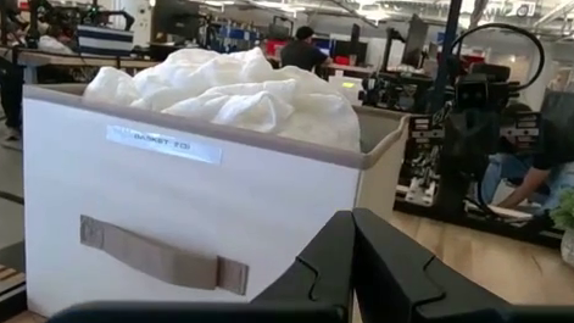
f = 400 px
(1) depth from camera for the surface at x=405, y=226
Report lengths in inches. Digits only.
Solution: 25.8
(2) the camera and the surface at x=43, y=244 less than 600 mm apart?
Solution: yep
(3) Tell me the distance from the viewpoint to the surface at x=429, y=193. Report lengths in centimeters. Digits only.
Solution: 75.7
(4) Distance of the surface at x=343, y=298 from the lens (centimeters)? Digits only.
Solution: 6.0
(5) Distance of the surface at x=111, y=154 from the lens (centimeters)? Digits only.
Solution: 32.0
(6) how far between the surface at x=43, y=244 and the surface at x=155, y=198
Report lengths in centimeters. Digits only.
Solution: 14.2
